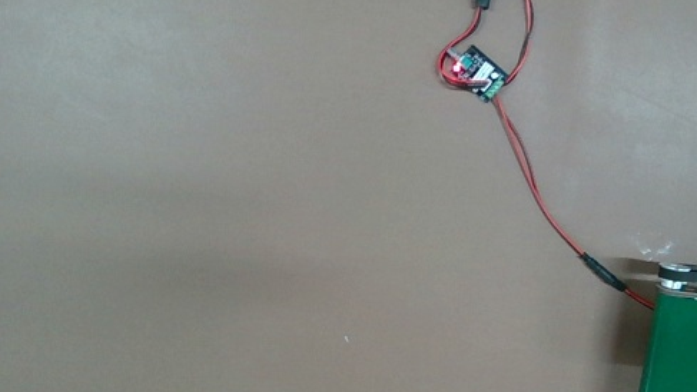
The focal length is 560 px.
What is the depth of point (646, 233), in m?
0.58
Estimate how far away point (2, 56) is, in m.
0.55
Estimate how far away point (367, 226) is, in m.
0.58
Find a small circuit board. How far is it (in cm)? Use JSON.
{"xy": [473, 65], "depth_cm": 54.7}
